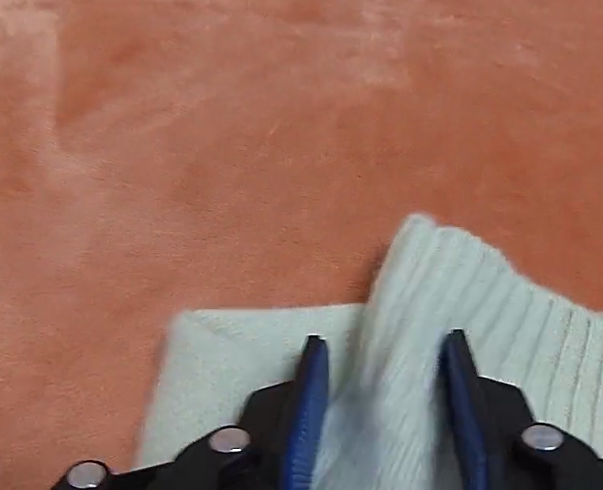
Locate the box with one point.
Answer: I can't tell, because I don't see any box.
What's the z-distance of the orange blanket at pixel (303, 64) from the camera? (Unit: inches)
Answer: 8in.
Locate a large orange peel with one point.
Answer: I don't see any large orange peel in this image.
